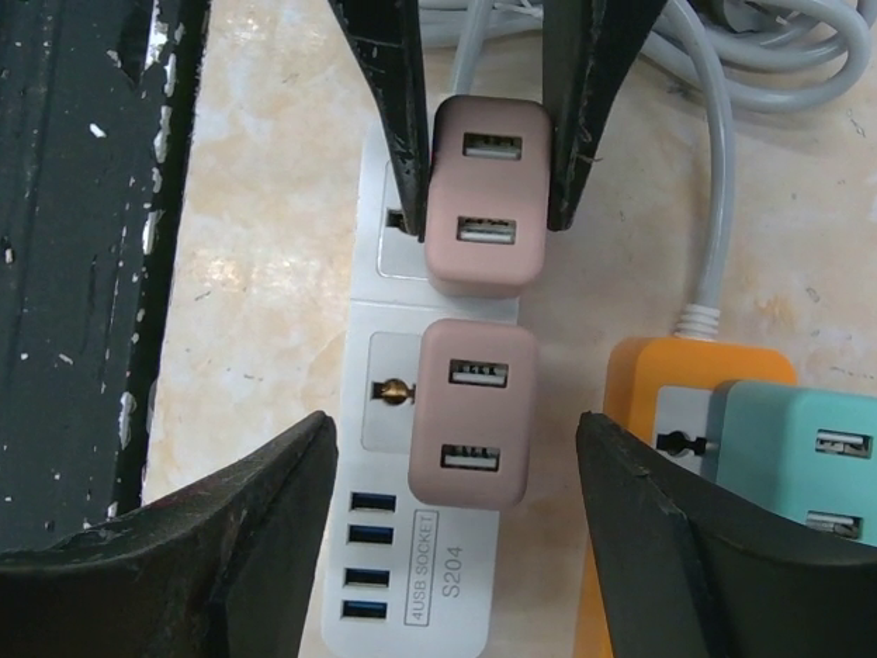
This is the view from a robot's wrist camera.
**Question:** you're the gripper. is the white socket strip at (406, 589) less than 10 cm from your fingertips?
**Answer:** Yes

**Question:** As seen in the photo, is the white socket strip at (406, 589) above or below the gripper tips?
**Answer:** Below

